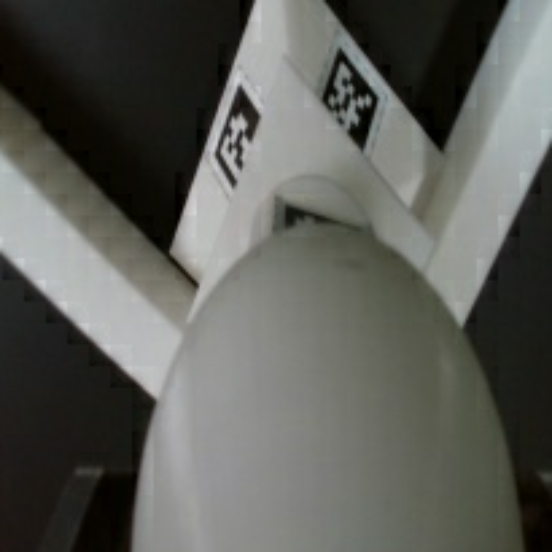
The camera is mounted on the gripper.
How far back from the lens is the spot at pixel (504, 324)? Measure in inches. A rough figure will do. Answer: 8 in
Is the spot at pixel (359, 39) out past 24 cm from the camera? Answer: nope
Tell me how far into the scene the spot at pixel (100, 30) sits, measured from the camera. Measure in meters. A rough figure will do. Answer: 0.18 m
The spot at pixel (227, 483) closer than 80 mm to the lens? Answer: yep
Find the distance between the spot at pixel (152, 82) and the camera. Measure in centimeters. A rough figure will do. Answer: 18 cm
